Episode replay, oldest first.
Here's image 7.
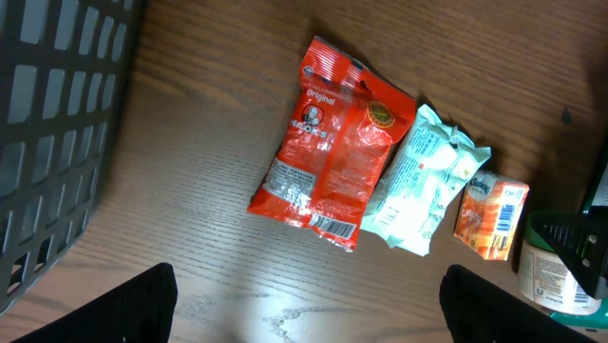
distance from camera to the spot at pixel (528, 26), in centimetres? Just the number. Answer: 28.8
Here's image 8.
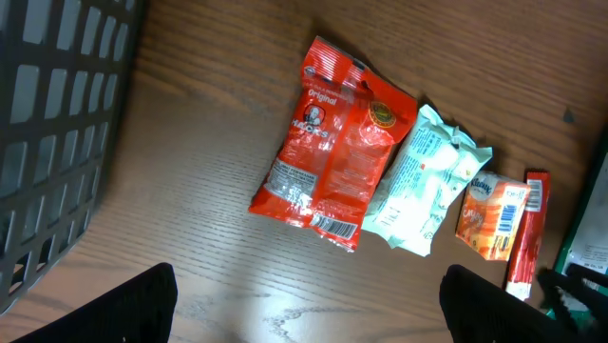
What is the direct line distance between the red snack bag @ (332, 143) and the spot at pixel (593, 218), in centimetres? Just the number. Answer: 30.2
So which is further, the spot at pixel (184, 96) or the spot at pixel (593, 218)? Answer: spot at pixel (593, 218)
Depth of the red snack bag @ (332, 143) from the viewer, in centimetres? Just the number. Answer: 26.4
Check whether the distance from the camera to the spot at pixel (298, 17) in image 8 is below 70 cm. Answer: yes
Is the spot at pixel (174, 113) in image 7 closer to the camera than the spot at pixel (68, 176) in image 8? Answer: no
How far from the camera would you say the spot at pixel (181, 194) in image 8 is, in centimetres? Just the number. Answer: 29.6
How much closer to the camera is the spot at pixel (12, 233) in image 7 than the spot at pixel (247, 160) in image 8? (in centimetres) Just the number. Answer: 13.4
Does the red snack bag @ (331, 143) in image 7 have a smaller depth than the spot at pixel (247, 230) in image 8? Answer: yes
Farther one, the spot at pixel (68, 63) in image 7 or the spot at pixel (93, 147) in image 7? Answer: spot at pixel (93, 147) in image 7
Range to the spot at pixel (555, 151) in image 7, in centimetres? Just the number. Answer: 31.8
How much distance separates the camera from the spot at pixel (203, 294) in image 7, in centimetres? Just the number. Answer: 32.4
